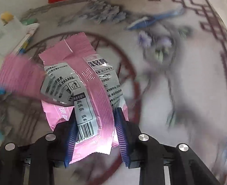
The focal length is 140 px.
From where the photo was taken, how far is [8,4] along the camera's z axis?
427 millimetres

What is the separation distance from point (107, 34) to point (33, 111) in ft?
0.824

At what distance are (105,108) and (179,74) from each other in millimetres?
185

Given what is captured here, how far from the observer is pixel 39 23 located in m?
0.430

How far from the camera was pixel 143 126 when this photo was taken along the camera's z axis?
0.212m

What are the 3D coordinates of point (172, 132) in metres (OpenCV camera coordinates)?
(0.096, 0.065, 0.197)

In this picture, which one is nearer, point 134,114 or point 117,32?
point 134,114

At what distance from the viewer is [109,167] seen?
19.2 centimetres

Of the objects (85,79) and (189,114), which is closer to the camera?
(85,79)

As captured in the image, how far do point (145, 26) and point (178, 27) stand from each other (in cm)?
8.7

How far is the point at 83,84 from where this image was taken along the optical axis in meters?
0.111

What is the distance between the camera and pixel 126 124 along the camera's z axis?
0.097 m

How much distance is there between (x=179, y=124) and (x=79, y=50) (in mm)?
188

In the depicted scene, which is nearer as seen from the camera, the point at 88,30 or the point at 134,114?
the point at 134,114

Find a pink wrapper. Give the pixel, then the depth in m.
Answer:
(74,71), 0.118 m

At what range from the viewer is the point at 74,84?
10.8 cm

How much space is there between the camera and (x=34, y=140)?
0.756ft

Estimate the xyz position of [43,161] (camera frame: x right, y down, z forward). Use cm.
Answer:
(-3.4, 3.6, 5.6)
